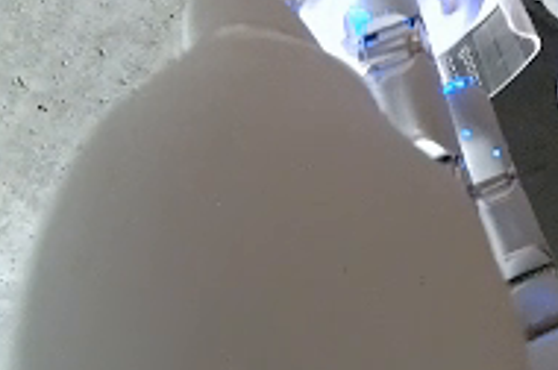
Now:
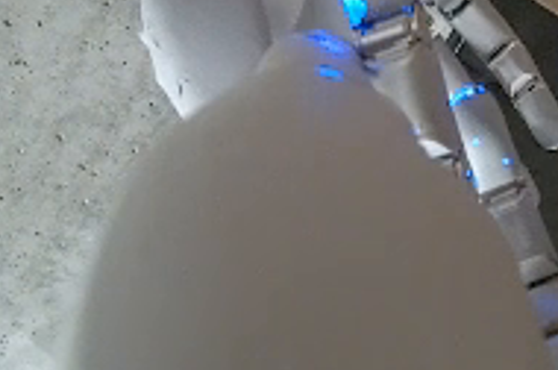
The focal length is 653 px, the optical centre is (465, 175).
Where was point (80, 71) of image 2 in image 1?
out of view
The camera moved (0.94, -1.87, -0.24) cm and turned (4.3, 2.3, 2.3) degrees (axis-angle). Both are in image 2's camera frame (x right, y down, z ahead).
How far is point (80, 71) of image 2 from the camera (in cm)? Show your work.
In image 1: out of view, so can't triangulate
Depth ~ 72.3 cm
